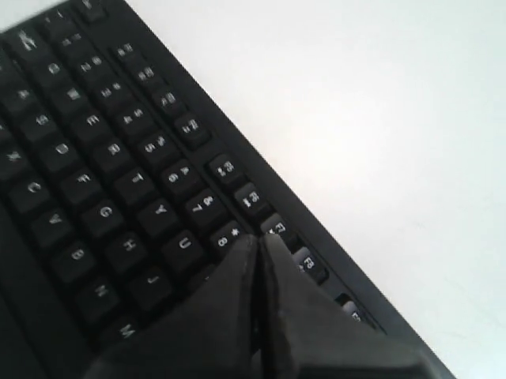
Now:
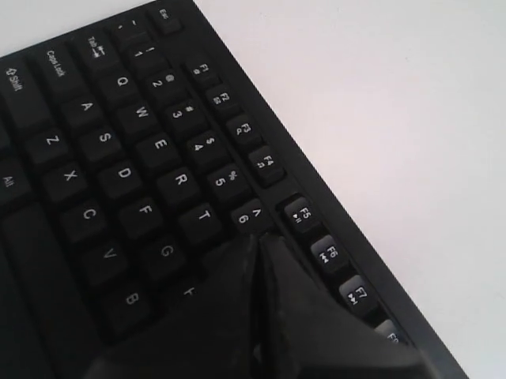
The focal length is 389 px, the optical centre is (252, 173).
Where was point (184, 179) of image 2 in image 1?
[116, 146]
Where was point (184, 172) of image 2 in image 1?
[115, 140]
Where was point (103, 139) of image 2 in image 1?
[39, 120]
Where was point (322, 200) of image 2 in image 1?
[243, 150]
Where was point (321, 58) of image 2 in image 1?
[245, 29]
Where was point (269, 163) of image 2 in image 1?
[193, 123]
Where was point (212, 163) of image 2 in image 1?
[140, 129]
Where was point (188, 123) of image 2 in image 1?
[116, 97]
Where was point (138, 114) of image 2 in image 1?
[70, 94]
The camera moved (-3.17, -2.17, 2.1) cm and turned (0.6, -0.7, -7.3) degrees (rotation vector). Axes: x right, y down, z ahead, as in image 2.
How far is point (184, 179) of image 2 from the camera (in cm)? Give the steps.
In image 1: (116, 146)
Lens distortion: small
With the camera's turn undone = (116, 146) rotated by (-0.6, 0.7, 7.3) degrees = (126, 134)
Parallax in x = 126 - 184 = -58 px
Pixels from centre = 126 - 252 = -126 px
Depth = (focal length * move right - pixels from centre * move ahead) / parallax = (389 * (-3.17) - (-126) * 2.1) / (-58) = (-1233.13 - (-264.6)) / (-58) = -968.53 / (-58) = 16.7 cm
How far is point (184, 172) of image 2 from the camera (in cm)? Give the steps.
In image 1: (115, 140)
Lens distortion: small
With the camera's turn undone = (115, 140) rotated by (-0.6, 0.7, 7.3) degrees = (125, 127)
Parallax in x = 125 - 184 = -59 px
Pixels from centre = 125 - 252 = -127 px
Depth = (focal length * move right - pixels from centre * move ahead) / parallax = (389 * (-3.17) - (-127) * 2.1) / (-59) = (-1233.13 - (-266.7)) / (-59) = -966.43 / (-59) = 16.4 cm
